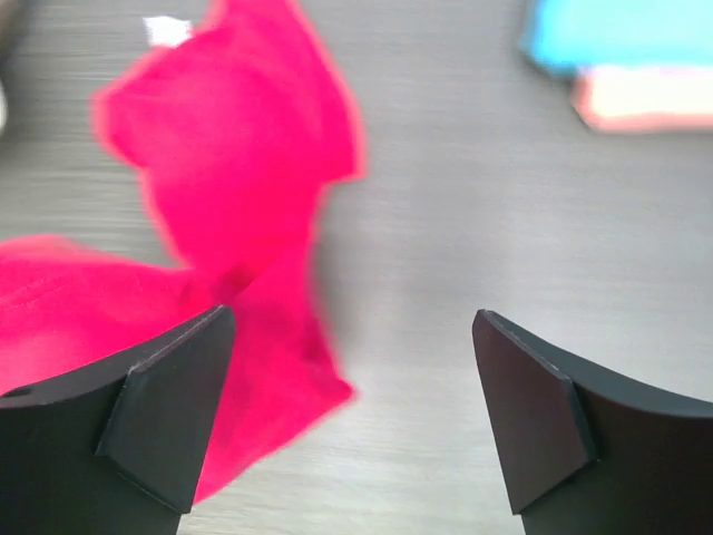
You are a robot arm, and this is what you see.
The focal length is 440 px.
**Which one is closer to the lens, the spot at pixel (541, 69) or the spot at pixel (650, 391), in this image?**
The spot at pixel (650, 391).

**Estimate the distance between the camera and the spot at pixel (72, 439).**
6.7 centimeters.

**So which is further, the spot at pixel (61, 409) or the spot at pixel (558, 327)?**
The spot at pixel (558, 327).

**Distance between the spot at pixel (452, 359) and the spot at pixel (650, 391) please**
32.3 centimeters.

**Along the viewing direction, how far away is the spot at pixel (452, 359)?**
39.6 centimeters.

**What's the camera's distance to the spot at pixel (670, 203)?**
40.5 centimeters.

